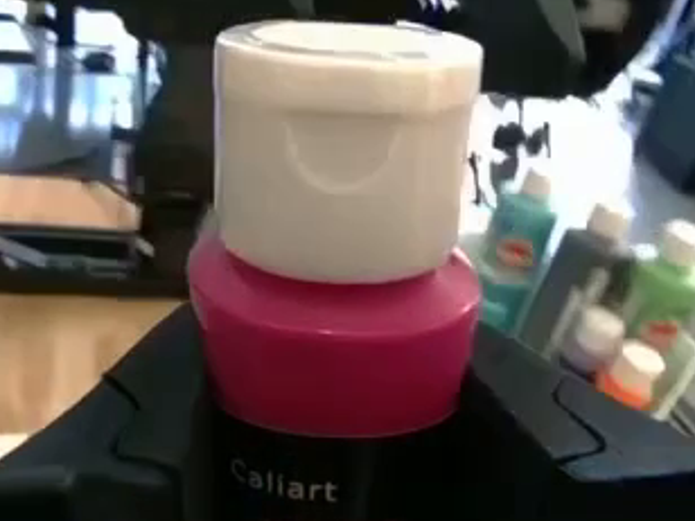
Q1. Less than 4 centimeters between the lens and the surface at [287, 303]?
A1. no

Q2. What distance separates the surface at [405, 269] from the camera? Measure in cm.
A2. 7.2 centimeters

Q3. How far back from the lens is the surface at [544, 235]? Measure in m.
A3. 0.566 meters

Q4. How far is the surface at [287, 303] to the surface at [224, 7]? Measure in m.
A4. 0.105 meters

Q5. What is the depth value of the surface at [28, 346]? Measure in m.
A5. 0.513 meters

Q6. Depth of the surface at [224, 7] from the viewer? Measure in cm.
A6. 15.6 centimeters

